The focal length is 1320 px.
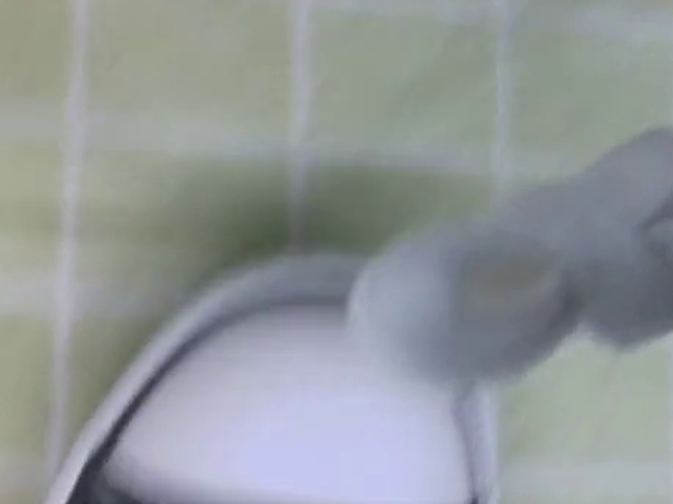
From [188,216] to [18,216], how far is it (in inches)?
1.39

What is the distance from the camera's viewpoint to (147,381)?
0.264m

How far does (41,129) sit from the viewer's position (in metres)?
0.308

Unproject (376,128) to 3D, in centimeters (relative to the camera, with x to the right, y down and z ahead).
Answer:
(0.9, -3.0, 31.9)

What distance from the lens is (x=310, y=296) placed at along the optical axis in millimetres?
263

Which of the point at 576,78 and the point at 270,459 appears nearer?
the point at 270,459

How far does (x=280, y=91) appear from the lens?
1.040 feet

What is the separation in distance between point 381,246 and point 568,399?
0.193 ft

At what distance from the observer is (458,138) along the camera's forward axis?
32.2 cm

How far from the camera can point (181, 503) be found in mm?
253

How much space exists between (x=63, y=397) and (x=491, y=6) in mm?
136

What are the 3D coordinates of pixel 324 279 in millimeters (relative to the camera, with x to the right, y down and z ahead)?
(-2, 5, 268)

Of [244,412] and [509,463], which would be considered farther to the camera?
[509,463]

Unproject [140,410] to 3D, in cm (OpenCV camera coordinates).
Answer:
(-3.7, 3.1, 26.2)

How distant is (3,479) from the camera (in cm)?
29.8

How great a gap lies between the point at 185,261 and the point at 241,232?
0.014m

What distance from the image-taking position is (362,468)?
0.835 ft

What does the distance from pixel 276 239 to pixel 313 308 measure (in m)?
0.054

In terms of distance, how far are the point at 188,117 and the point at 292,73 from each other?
0.086 ft

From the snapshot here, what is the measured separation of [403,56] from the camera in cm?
32.3
